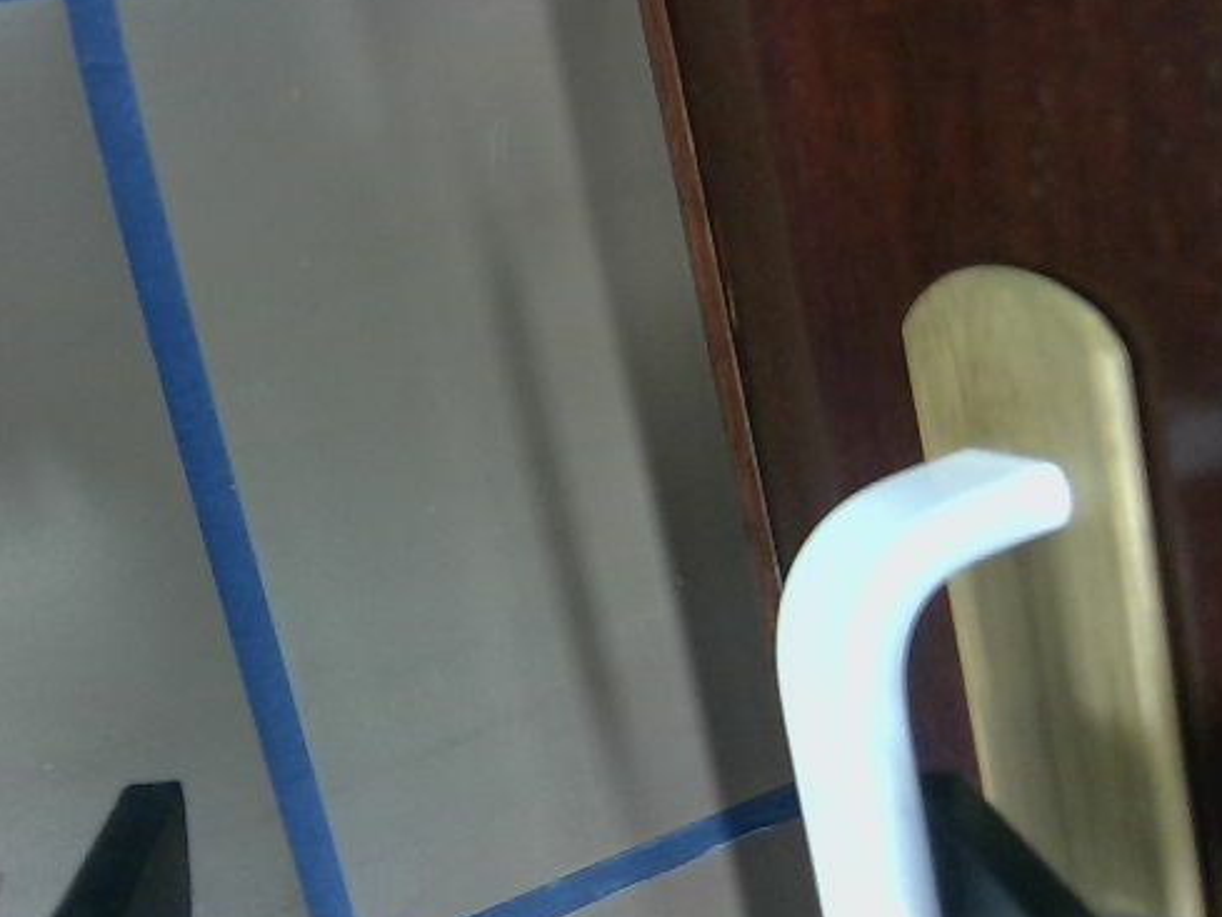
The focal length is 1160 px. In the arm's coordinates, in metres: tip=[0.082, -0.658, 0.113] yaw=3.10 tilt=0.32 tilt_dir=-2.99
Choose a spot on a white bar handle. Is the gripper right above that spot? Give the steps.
White bar handle: at (858, 708)
Spot straight below the gripper: (346, 612)
Gap right in the image ~ 0.026 m
Gap up in the image ~ 0.022 m (measured in the arm's xy plane; from this camera angle, the point appears below the landing spot)
Image right, in the arm's axes = (cos(yaw), sin(yaw)) = (cos(3.10), sin(3.10)) = (-0.999, 0.042)
Image up, in the arm's axes = (-sin(yaw), cos(yaw)) = (-0.042, -0.999)
Move = gap right * image right + gap up * image up = 0.026 * (-0.999, 0.042) + 0.022 * (-0.042, -0.999) = (-0.027, -0.021) m
Goal = tip + move = (0.082, -0.658) + (-0.027, -0.021) = (0.055, -0.679) m
Distance to move = sqrt((-0.027)**2 + (-0.021)**2) = 0.034 m
Lined up (within 0.02 m)? 0.034 >= 0.02, so no
